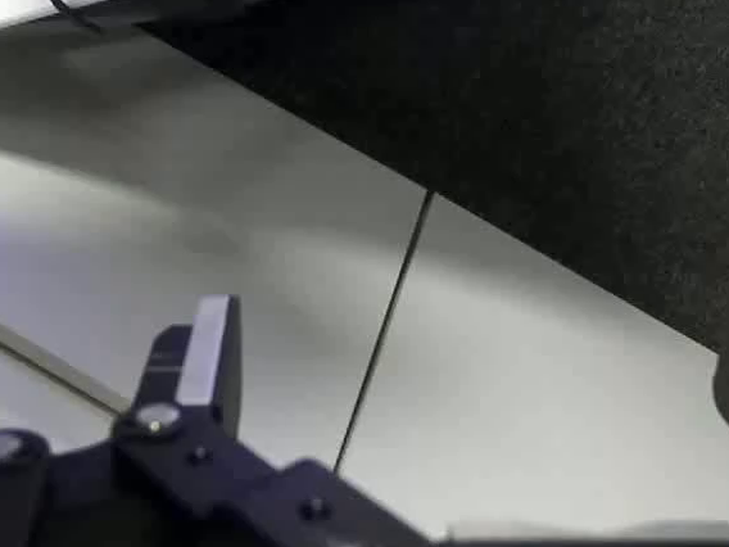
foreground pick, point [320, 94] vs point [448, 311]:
point [448, 311]
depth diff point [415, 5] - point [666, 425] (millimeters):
368
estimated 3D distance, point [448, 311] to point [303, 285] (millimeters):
171
